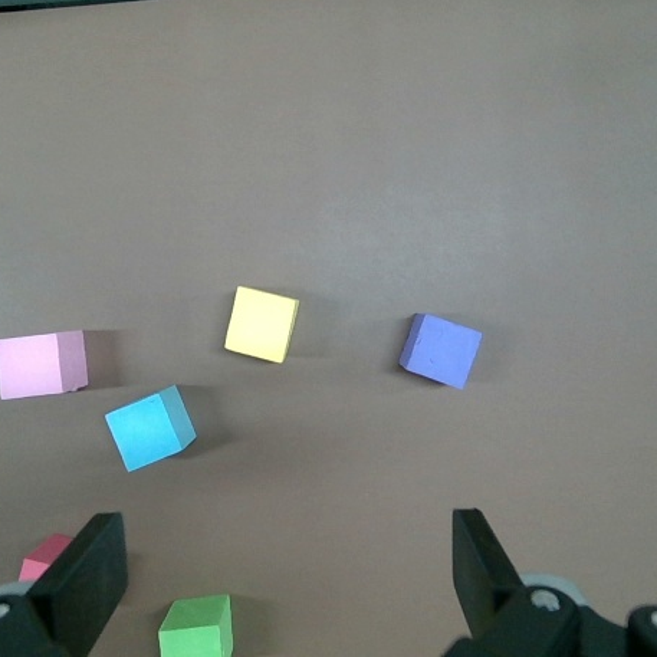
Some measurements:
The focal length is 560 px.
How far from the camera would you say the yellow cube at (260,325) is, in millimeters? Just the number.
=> 536
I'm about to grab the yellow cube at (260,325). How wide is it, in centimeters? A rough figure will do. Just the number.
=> 6
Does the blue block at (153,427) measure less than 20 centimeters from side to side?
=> yes
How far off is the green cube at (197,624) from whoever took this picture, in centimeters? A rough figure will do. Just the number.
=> 55
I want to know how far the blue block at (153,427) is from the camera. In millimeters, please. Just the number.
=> 537
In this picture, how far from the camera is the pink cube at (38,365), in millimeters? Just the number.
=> 529
